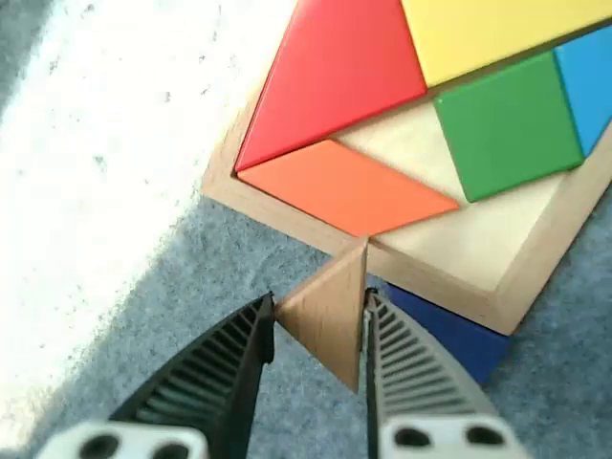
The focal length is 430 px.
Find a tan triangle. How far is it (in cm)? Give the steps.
Location: (330, 320)
Edge pixels: (275, 310), (363, 316)
Span in the image = sqrt((363 - 275)**2 + (316 - 310)**2) = 88 px
Real span ~ 2.4 cm
Distance = focal length * real span / span in the image = 430 * 2.4 / 88 = 11.7 cm
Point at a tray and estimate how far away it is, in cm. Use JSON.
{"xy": [287, 210], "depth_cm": 15.2}
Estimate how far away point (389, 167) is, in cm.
14.3
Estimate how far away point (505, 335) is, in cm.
15.2
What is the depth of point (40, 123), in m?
0.168
